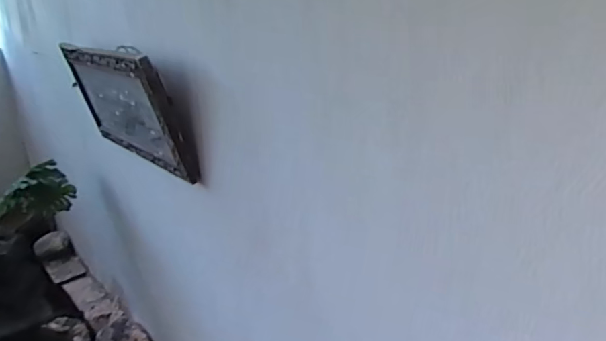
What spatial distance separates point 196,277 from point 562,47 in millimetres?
1035

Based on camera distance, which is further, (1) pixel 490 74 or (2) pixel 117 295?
(2) pixel 117 295

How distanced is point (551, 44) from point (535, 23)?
2.4 centimetres

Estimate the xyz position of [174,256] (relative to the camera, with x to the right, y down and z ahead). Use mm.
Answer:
(-336, 224, 1318)

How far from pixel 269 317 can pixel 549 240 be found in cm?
72.7

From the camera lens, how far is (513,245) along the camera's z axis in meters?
0.548

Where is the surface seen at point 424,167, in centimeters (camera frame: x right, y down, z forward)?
(14.9, -0.4, 61.6)

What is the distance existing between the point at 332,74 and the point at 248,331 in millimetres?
744

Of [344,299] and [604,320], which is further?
[344,299]

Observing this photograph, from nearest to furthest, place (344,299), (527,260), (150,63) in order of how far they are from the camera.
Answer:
(527,260) → (344,299) → (150,63)

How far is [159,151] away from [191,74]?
0.831ft

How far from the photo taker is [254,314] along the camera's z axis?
116.2cm

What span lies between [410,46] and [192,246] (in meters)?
0.837

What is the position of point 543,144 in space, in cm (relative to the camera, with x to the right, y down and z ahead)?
(23.3, -2.5, 48.8)

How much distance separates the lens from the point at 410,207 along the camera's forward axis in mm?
656

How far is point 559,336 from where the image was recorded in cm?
52.9

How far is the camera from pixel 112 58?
108.0 centimetres

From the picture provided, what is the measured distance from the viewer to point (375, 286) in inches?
29.79

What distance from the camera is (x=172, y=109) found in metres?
1.006

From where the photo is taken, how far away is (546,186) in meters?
0.495

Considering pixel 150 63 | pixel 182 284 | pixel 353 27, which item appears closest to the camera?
pixel 353 27

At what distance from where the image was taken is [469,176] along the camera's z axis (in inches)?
22.52

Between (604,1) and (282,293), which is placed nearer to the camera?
(604,1)
